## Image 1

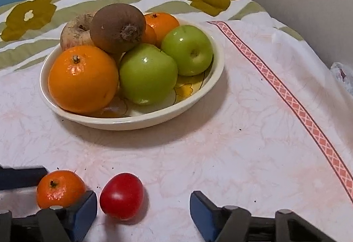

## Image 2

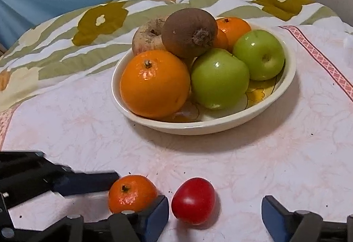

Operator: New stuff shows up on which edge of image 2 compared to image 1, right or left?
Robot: Left
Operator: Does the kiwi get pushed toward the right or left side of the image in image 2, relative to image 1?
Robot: Right
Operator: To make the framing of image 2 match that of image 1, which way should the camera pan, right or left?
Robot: Right
